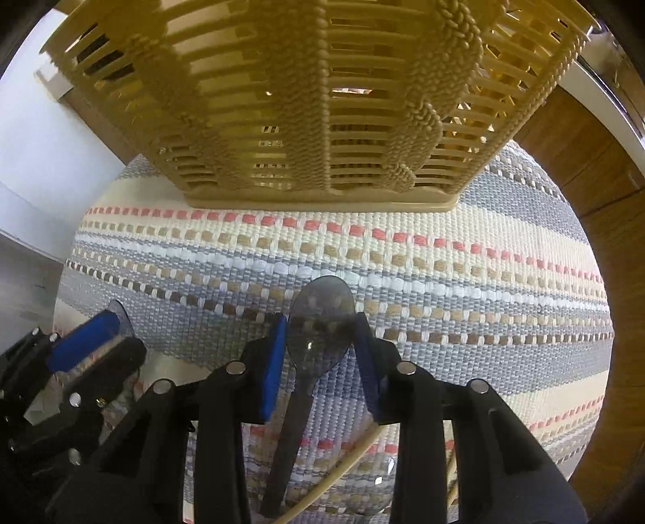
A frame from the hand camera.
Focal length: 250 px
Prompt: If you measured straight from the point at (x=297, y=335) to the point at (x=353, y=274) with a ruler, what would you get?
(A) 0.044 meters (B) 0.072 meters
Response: (A)

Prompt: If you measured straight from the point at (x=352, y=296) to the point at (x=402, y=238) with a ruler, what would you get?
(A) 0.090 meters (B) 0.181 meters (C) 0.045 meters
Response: (C)

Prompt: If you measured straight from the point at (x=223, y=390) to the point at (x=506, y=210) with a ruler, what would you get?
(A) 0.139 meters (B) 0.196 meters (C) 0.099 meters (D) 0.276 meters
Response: (B)

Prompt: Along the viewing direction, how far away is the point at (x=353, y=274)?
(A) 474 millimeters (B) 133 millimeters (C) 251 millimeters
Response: (B)

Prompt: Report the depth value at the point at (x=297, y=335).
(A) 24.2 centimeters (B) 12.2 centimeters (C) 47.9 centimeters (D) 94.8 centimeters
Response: (B)

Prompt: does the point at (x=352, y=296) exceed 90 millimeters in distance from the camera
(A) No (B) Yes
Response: (B)

